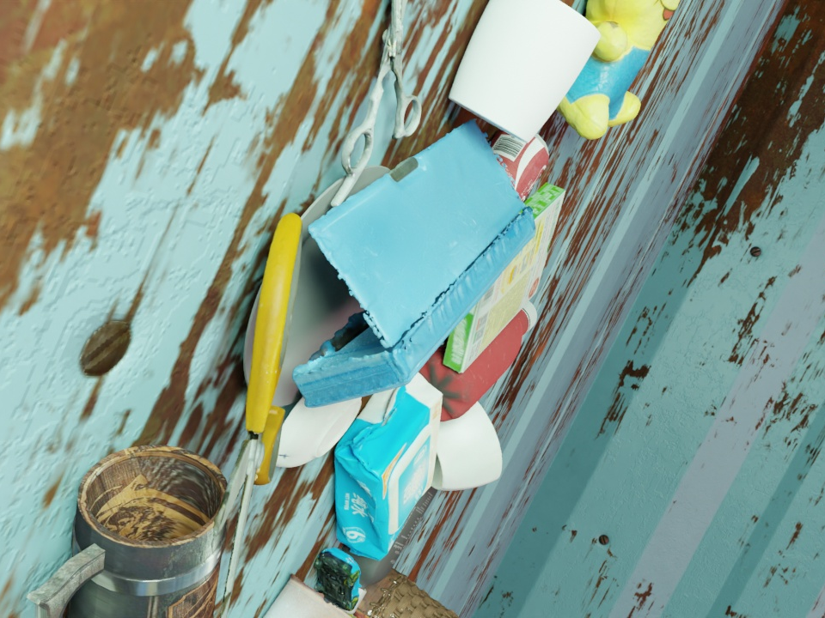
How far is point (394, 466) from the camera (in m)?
0.74
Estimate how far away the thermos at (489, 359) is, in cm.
86.9
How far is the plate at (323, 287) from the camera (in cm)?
53.5
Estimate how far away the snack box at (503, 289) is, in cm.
76.5
